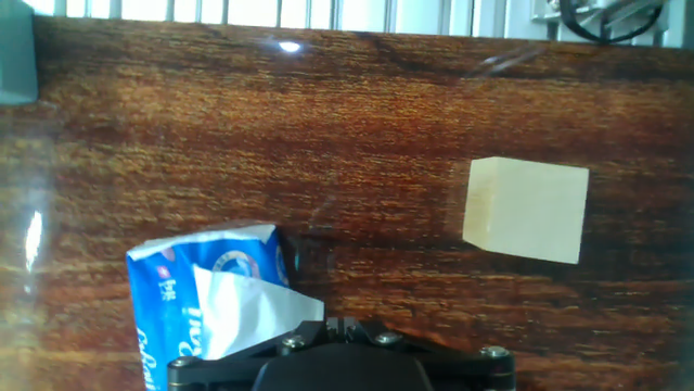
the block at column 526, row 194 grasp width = 0.075 m.
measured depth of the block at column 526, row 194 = 0.304 m.
